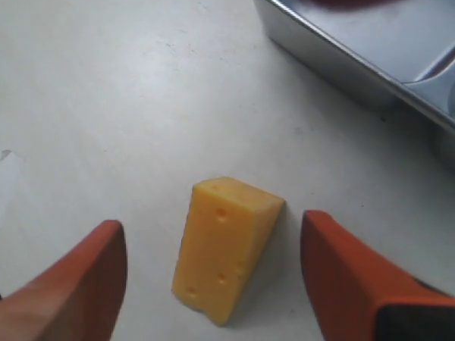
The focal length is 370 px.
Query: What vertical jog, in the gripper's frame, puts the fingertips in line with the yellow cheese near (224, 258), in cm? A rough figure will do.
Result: down by 3 centimeters
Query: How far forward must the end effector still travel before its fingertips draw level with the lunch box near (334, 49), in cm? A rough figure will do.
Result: 6 centimeters
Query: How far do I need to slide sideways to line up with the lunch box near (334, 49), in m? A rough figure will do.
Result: right by 0.05 meters
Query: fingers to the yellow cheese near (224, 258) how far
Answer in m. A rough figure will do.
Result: 0.04 meters
